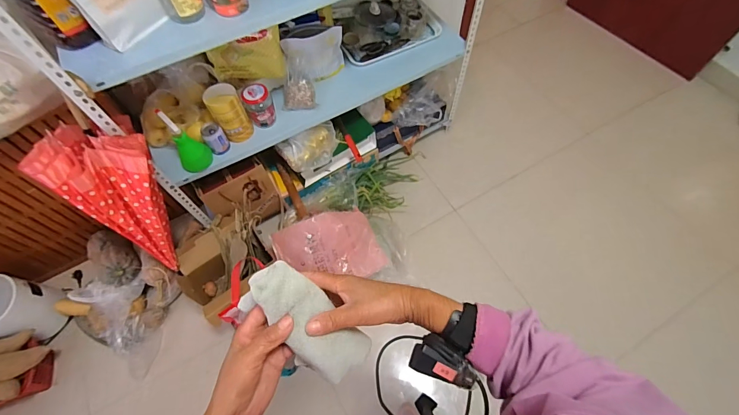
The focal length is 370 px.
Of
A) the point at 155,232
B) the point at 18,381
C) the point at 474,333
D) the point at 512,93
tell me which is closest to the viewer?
the point at 474,333

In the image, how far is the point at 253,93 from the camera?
1147 millimetres

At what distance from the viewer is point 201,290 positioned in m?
1.31

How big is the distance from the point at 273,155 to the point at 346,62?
0.45 m

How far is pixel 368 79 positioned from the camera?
139.0cm

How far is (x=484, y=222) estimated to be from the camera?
62.45 inches

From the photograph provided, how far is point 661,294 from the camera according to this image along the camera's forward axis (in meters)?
1.56

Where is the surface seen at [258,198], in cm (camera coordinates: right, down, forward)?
(-42.0, -3.3, 138.9)

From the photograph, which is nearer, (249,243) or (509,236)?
(249,243)

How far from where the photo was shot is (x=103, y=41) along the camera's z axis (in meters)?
0.84

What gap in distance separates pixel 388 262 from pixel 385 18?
0.92 metres

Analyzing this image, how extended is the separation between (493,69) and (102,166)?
70.30 inches

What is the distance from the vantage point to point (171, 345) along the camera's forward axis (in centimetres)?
140.3

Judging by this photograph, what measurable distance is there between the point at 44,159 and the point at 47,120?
28.8 cm

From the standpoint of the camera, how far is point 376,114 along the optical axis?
4.940ft

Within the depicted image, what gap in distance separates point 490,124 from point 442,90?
350 millimetres

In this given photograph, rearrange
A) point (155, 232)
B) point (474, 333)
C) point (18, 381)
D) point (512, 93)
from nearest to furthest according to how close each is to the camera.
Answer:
point (474, 333) → point (155, 232) → point (18, 381) → point (512, 93)

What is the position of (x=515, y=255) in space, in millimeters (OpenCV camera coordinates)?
(620, 206, 1559)

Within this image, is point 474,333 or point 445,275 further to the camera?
point 445,275

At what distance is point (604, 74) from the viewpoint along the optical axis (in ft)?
5.96

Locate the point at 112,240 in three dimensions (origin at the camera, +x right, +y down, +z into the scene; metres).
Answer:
(-0.963, 0.123, 1.371)

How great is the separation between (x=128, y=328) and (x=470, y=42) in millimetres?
1588

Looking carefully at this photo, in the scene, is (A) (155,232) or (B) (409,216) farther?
(B) (409,216)
